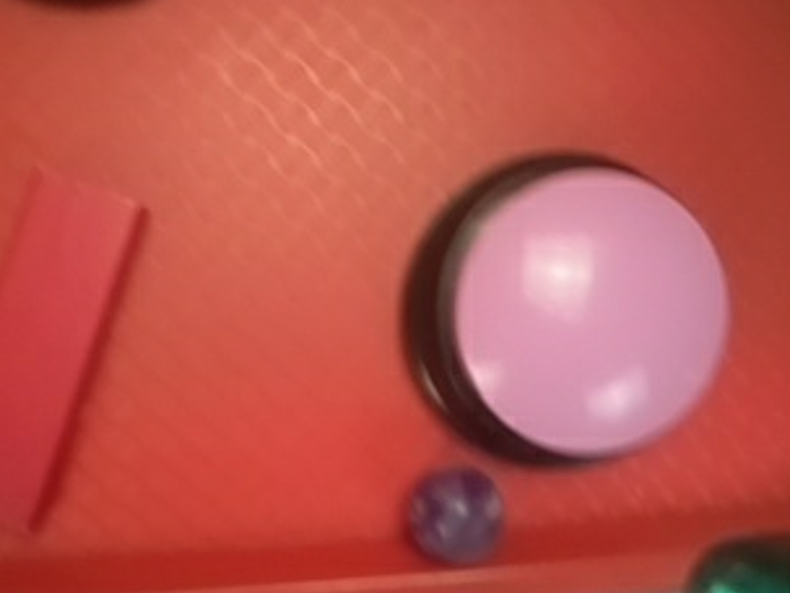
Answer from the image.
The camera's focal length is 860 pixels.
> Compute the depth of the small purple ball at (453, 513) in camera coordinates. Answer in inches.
8.8 in.
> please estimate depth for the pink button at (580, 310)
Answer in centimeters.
20.9 cm.
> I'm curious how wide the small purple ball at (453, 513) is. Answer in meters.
0.025 m.
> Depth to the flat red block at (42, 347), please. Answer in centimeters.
21.6 cm.
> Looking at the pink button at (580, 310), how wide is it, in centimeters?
7.2 cm.
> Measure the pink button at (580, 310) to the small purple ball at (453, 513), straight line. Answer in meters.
0.061 m.
